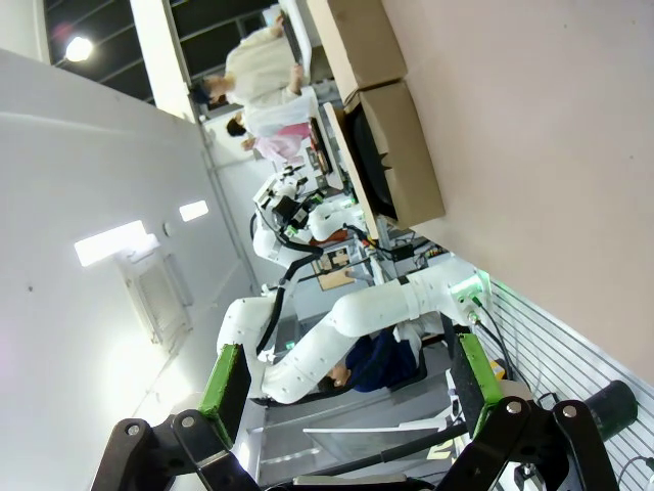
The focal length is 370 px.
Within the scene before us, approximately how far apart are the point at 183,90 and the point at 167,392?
4.712 m

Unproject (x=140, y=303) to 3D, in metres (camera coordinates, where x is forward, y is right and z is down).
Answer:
(2.579, -1.412, 0.380)

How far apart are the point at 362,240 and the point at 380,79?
6.929 feet

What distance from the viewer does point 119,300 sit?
242.5 cm

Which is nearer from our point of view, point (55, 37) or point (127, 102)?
point (127, 102)

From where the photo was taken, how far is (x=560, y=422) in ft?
0.264

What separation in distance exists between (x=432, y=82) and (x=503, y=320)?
60.3 centimetres

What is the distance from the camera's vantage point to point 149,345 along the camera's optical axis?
102.81 inches

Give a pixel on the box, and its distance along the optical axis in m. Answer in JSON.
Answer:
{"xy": [392, 133], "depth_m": 0.578}

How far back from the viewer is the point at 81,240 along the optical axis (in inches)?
85.14

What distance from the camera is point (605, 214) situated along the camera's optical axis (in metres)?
0.232

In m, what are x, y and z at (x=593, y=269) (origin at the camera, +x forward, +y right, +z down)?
(0.268, 0.233, 0.014)

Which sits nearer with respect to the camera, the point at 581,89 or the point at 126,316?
the point at 581,89

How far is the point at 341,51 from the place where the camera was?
555mm

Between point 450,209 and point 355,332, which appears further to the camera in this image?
point 355,332

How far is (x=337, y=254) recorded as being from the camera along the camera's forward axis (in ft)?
11.142

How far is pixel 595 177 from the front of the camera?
0.231 metres

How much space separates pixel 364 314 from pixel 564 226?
0.614m
